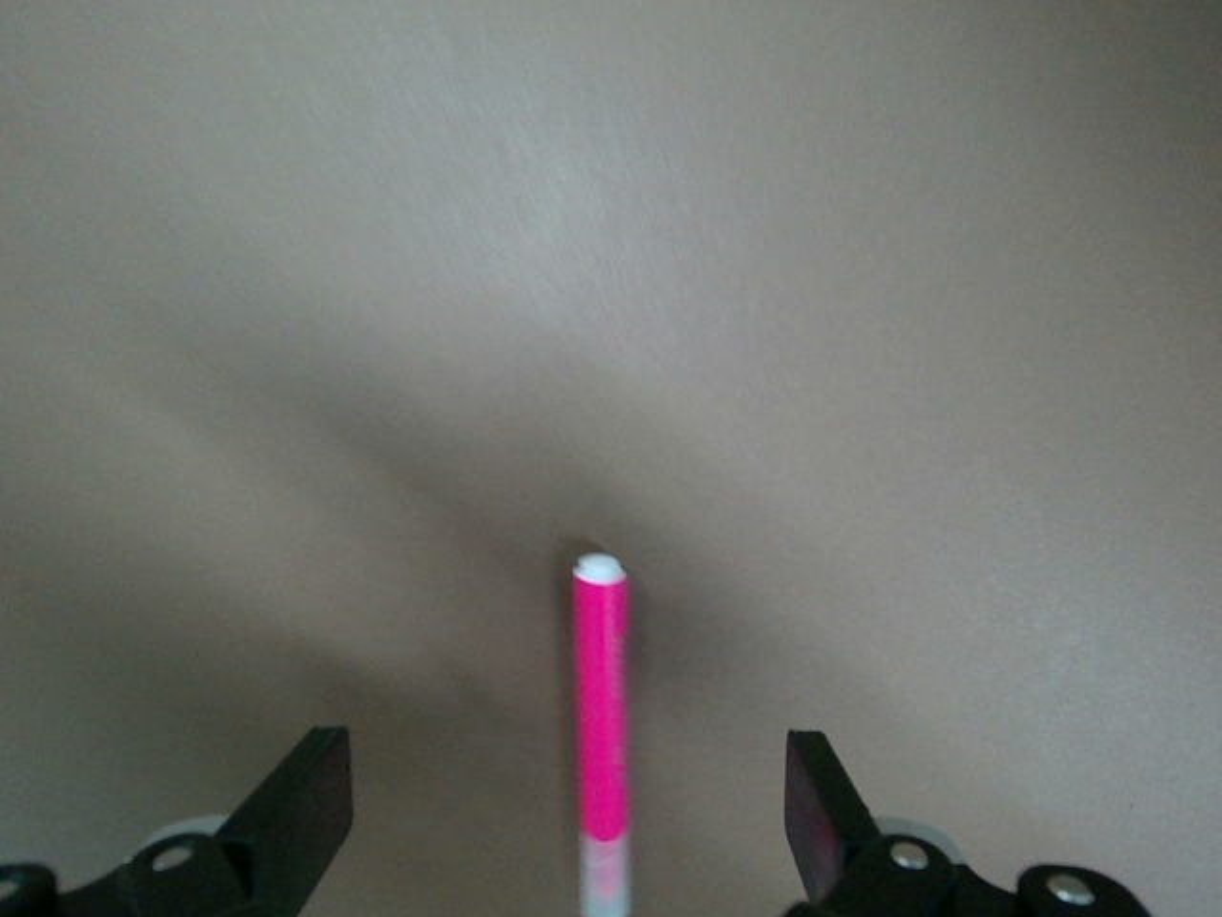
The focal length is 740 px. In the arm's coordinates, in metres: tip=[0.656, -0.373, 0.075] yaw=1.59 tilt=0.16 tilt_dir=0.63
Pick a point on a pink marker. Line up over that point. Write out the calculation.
Pink marker: pixel (600, 581)
Going straight down, the gripper lands at: (563, 612)
Offset right in the picture ~ 0.011 m
Offset up in the picture ~ 0.018 m
Picture right, in the arm's axes = (cos(yaw), sin(yaw)) = (cos(1.59), sin(1.59)) = (-0.019, 1.000)
Picture up, in the arm's axes = (-sin(yaw), cos(yaw)) = (-1.000, -0.019)
Move = offset right * picture right + offset up * picture up = 0.011 * (-0.019, 1.000) + 0.018 * (-1.000, -0.019) = (-0.018, 0.011) m
Goal = tip + move = (0.656, -0.373) + (-0.018, 0.011) = (0.638, -0.362) m
Distance to move = sqrt((-0.018)**2 + 0.011**2) = 0.021 m
Lined up already (within 0.02 m)? 0.021 >= 0.02, so no
